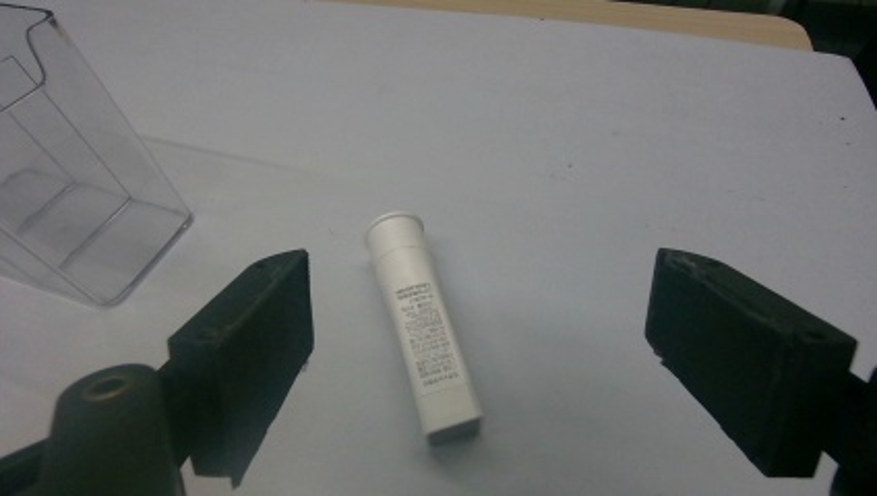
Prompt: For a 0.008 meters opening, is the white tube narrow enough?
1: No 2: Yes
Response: 1

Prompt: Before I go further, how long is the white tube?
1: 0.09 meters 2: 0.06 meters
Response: 1

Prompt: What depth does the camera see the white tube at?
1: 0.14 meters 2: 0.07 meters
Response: 1

